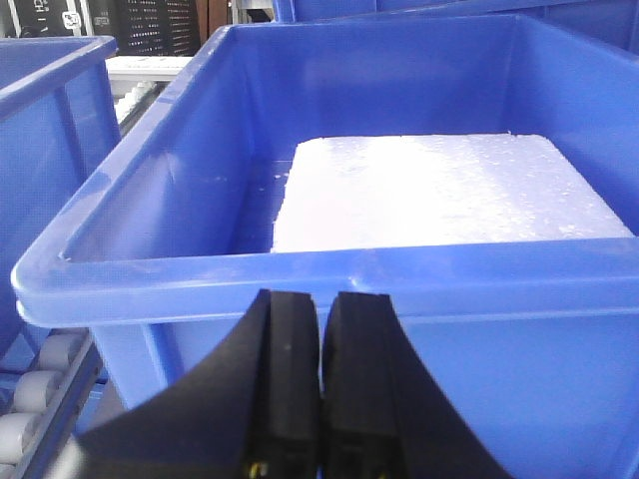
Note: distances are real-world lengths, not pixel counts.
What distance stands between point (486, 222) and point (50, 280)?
279mm

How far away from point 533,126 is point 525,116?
0.072 feet

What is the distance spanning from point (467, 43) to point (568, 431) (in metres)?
0.46

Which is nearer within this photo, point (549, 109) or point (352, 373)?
point (352, 373)

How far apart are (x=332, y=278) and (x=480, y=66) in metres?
0.51

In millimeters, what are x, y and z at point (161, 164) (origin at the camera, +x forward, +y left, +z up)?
(290, 85, 31)

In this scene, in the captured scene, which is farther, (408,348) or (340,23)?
(340,23)

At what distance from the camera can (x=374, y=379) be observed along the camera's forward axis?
8.6cm

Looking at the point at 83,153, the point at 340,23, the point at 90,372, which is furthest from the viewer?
the point at 340,23

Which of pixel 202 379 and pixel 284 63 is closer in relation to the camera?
pixel 202 379

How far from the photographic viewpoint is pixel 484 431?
225 mm

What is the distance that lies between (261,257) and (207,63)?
1.027 ft

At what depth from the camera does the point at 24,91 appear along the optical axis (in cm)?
36.6

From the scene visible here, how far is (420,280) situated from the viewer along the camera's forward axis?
156 mm

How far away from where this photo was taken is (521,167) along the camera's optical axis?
42.0 centimetres

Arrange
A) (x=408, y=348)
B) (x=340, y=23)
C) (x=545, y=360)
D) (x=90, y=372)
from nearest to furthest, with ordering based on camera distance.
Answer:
(x=408, y=348) < (x=545, y=360) < (x=90, y=372) < (x=340, y=23)

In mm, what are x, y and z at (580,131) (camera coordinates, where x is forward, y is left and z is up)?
(432, -237, 74)

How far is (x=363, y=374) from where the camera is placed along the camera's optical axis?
0.287 ft

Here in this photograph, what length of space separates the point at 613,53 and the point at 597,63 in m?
0.02

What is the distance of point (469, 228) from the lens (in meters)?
0.34

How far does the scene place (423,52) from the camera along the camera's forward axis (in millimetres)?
576

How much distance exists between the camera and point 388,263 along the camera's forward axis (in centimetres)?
16.2

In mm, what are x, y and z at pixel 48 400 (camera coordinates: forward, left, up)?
(334, 173, -123)
